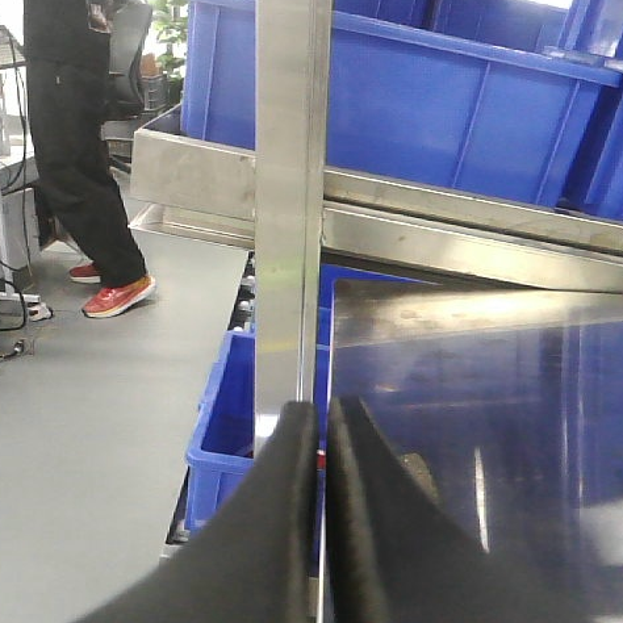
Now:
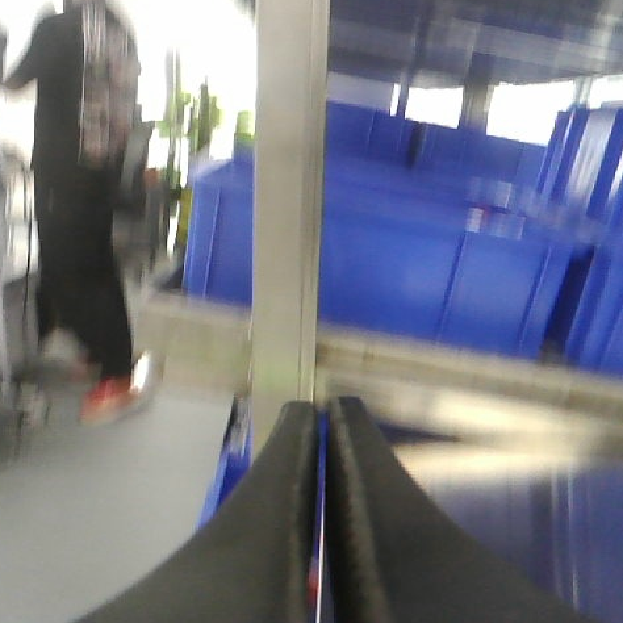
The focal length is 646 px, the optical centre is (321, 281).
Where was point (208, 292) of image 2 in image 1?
[207, 134]
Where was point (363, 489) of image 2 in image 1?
on the gripper
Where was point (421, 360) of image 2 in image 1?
[435, 201]
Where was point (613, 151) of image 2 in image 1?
out of view
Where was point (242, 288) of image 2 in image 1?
[244, 130]
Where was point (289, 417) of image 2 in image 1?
on the gripper
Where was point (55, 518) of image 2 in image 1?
[65, 402]
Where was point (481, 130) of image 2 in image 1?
out of view
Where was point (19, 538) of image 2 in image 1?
[29, 419]
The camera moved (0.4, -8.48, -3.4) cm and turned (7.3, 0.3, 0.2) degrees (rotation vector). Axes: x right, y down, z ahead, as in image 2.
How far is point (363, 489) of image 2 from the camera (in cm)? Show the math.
In image 1: it moves with the camera, so can't triangulate
Estimated depth ≈ 8.5 cm
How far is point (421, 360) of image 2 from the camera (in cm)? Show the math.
In image 1: (435, 201)
Lens distortion: small
Without the rotation = (435, 201) rotated by (-7.3, -0.3, -0.2) degrees = (431, 283)
Parallax in y = 283 - 360 = -77 px
Pixels from centre = 283 - 281 = 2 px
Depth = (focal length * move down - pixels from centre * move ahead) / parallax = (646 * (-8.48) - 2 * (-3.4)) / (-77) = (-5478.08 - (-6.8)) / (-77) = -5471.28 / (-77) = 71.1 cm
